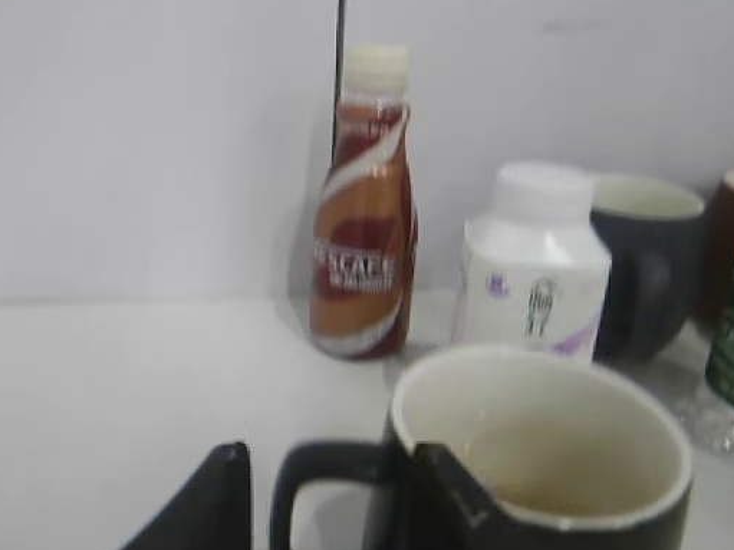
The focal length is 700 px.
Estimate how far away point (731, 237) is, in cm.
42.1
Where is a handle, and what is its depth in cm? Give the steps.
Pixel: (652, 270)
Endpoints: (643, 353), (656, 254)
Size in pixels = √((656 - 643)² + (353 - 254)²) = 100 px
Actual size ≈ 5.0 cm
Distance from the camera = focal length · actual size / size in pixels = 700 · 5.0 / 100 = 35.0 cm
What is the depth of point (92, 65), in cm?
37.4
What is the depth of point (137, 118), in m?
0.39
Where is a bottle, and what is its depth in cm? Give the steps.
Pixel: (365, 234)
Endpoints: (359, 358), (374, 46)
Size in pixels = √((374 - 359)² + (358 - 46)²) = 312 px
Actual size ≈ 15.9 cm
Distance from the camera = focal length · actual size / size in pixels = 700 · 15.9 / 312 = 35.7 cm
